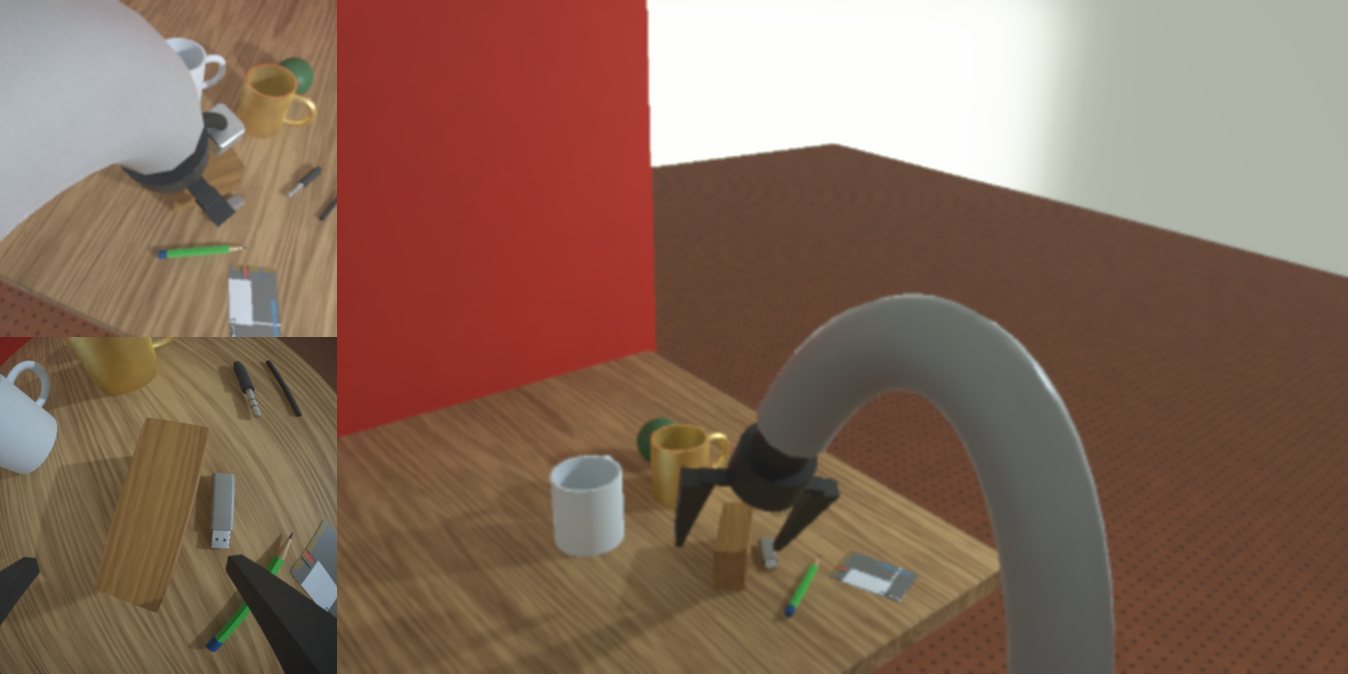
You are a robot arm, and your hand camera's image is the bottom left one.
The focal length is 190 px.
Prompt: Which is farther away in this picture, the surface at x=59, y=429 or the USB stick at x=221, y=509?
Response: the surface at x=59, y=429

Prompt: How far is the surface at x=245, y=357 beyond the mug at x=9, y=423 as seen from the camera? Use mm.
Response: 49 millimeters

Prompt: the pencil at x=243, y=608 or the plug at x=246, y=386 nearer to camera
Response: the pencil

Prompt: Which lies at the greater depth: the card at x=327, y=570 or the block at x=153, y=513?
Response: the card

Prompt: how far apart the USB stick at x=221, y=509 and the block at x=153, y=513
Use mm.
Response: 57 millimeters

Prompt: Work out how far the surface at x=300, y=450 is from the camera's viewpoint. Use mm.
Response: 126 millimeters

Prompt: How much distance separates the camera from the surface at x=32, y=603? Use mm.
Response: 134 millimeters

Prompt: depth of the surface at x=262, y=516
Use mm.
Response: 124 millimeters

